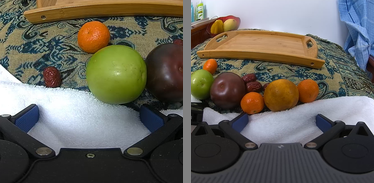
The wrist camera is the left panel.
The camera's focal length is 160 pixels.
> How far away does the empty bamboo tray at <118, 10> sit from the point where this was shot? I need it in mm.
Estimated at 226 mm.
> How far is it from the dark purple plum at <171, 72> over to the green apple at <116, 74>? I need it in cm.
Somewhere around 5.6 cm.
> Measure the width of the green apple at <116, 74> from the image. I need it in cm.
Something like 5.7 cm.
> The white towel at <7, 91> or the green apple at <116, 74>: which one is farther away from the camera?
The white towel is further.
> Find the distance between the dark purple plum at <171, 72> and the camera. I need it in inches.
The camera is 5.3 in from the dark purple plum at <171, 72>.
